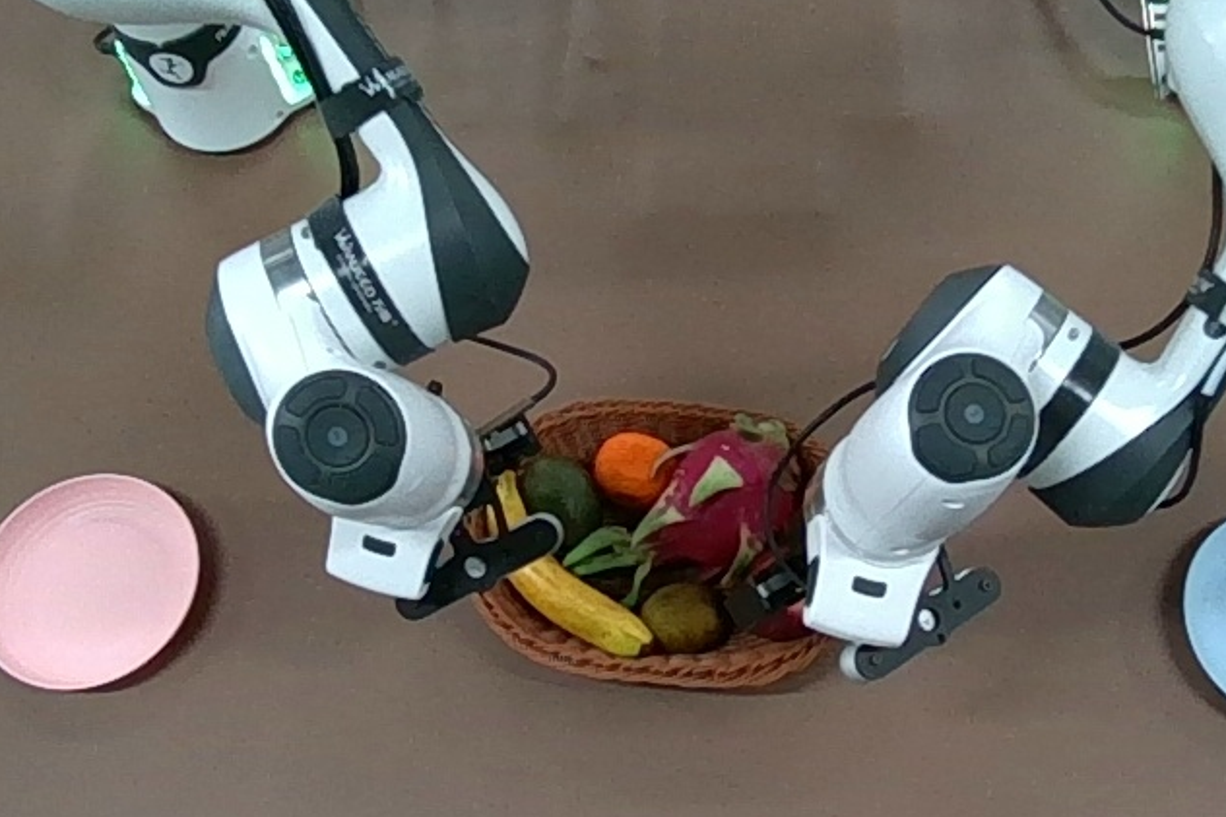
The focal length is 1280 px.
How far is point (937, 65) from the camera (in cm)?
131.5
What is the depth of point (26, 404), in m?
1.189
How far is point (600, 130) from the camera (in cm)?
128.2
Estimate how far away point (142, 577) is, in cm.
112.9
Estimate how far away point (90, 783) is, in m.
1.075
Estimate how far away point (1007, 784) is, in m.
1.059
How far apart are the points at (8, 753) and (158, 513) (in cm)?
23.5
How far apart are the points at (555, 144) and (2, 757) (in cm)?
75.6
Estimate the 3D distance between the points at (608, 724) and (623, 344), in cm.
36.4
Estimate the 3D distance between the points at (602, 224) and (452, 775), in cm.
55.1
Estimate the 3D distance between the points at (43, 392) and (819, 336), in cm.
73.1
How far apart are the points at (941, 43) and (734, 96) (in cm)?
22.8
